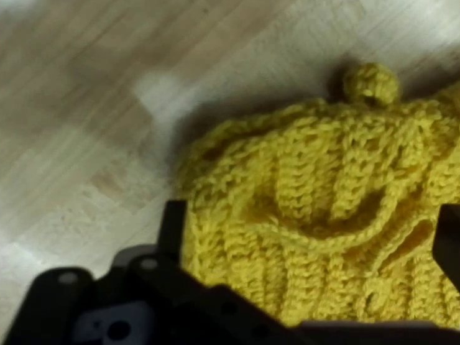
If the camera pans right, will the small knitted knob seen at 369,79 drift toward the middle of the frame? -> yes
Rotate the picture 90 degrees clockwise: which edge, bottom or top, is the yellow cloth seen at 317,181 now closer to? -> bottom
